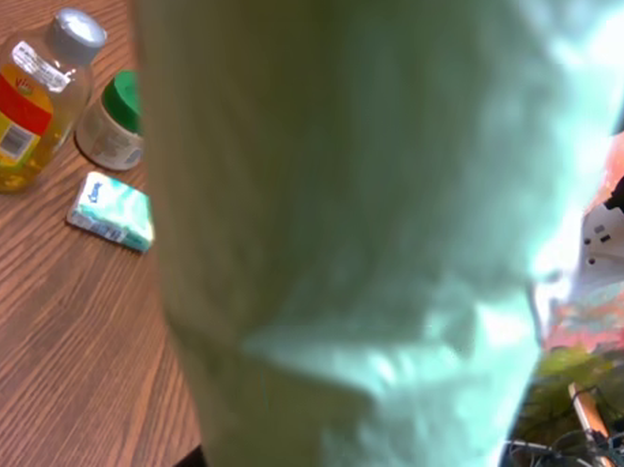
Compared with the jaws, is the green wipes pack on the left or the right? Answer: Confirmed: left.
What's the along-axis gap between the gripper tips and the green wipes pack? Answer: Around 28.6 cm to go.
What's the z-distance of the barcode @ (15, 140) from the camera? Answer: The depth is 32.5 cm.
